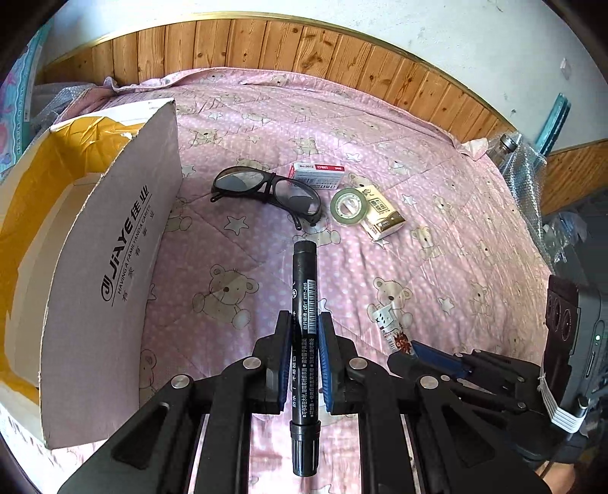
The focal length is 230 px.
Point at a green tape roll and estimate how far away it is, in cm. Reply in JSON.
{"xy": [349, 205], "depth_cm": 28.8}
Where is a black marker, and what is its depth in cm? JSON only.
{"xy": [304, 424], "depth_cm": 9.3}
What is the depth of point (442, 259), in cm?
30.4
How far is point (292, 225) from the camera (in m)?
0.272
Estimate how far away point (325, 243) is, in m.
0.270
